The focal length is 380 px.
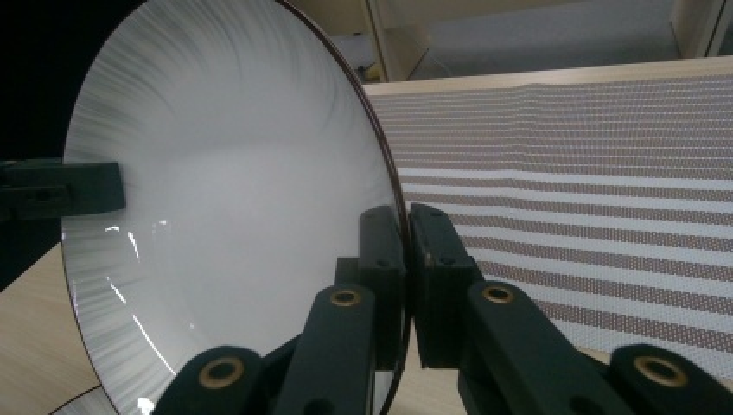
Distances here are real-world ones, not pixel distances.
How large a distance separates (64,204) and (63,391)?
0.212m

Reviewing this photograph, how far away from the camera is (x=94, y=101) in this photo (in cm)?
16.9

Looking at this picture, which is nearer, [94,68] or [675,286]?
[94,68]

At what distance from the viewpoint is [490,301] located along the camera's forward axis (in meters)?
0.067

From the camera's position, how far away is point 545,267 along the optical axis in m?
0.254

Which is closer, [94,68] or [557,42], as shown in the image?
[94,68]

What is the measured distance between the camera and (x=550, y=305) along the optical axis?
0.766 feet

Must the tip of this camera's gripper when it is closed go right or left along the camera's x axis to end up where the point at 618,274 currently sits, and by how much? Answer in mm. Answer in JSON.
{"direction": "right", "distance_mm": 150}

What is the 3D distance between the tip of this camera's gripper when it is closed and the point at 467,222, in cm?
20.2

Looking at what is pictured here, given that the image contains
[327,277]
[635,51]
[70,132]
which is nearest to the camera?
[327,277]

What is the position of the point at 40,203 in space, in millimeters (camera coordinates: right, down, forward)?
(-144, -2, 165)

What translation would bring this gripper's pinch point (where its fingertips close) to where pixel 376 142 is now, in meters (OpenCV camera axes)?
(-0.006, -0.027, 0.007)

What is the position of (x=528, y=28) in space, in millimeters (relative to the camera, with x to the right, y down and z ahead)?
(883, -974, 2033)

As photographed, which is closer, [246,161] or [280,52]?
[280,52]

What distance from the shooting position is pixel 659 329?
20.7cm

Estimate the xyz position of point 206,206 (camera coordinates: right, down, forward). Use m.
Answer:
(-0.075, 0.000, 0.178)

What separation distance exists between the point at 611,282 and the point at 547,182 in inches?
4.01

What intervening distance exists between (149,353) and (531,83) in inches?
17.06

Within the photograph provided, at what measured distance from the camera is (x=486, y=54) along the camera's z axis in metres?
1.945

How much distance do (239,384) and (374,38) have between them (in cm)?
185.6

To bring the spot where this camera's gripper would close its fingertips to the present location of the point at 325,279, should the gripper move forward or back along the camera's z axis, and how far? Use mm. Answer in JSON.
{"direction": "forward", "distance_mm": 38}

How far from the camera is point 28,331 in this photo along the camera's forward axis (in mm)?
352

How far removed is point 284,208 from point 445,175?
0.723 feet

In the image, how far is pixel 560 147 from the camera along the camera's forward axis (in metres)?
0.335

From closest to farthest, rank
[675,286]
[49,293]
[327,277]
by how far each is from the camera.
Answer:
[327,277] < [675,286] < [49,293]

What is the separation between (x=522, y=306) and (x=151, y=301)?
18.3 centimetres

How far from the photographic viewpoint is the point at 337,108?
126 mm
